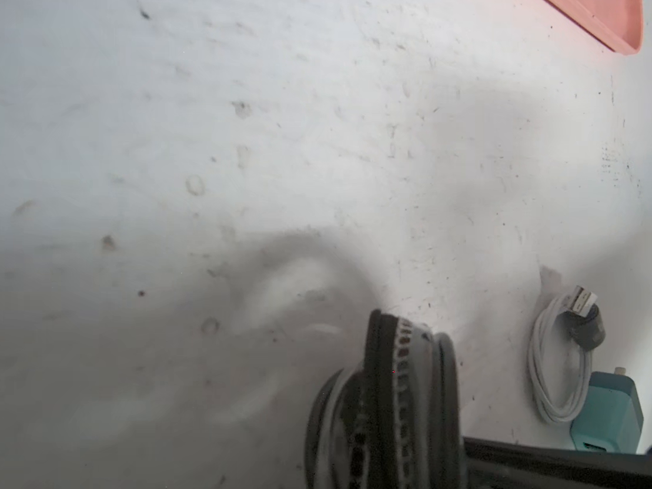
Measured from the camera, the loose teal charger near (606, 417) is 8 inches away.
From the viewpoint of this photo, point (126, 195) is 3 inches away.
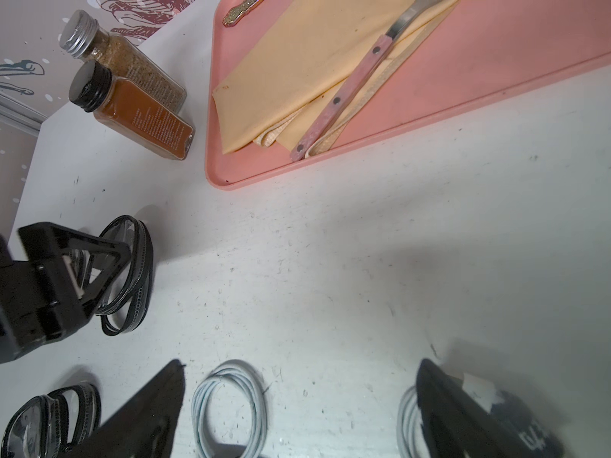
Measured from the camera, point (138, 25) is 18 inches away.
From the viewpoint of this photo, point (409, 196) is 7 inches away.
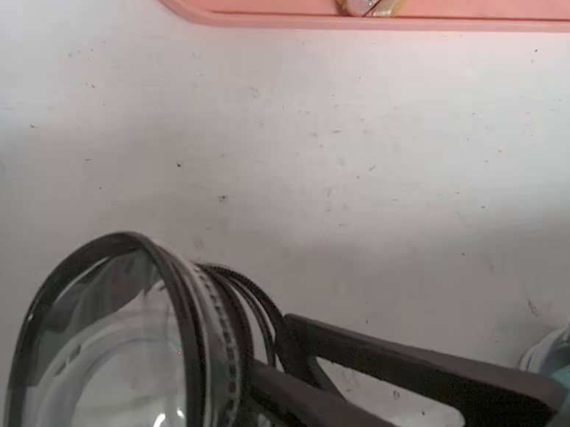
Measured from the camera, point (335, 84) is 10 inches away.
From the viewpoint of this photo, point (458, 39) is 12 inches away.
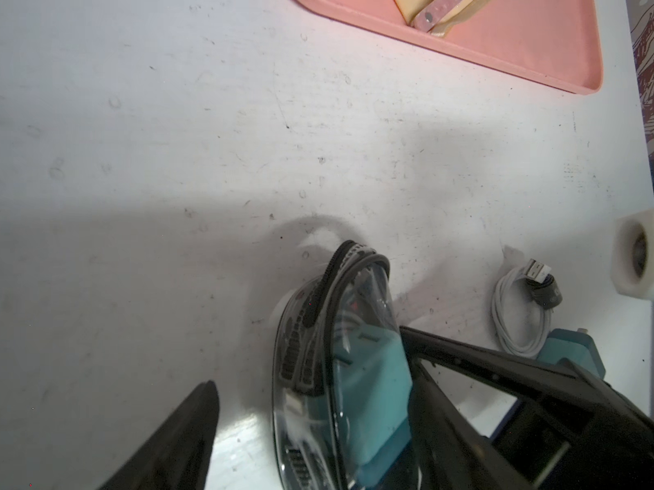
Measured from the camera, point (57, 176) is 4 inches away.
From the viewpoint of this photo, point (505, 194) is 9 inches away.
